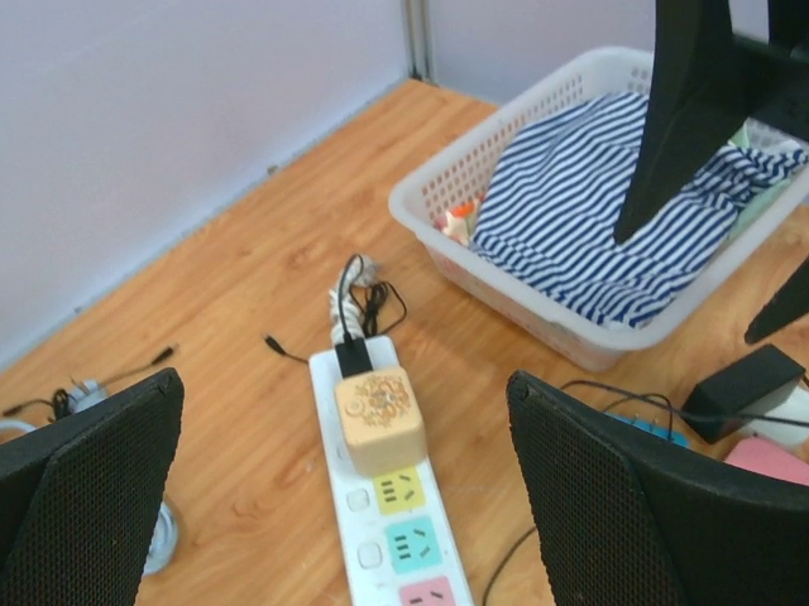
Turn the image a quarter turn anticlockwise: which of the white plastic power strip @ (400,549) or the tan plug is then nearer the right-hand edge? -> the white plastic power strip
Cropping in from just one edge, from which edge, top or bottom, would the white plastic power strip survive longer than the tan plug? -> top
